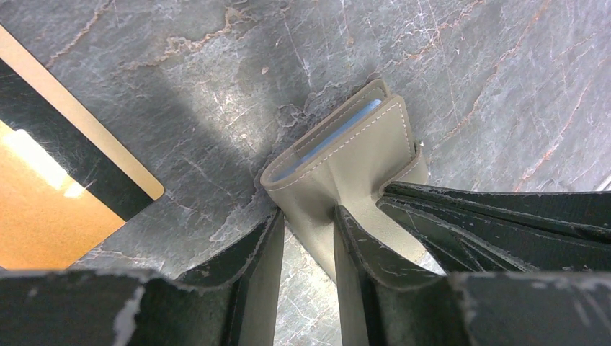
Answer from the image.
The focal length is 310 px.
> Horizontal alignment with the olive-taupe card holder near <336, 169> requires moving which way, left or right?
Looks like right.
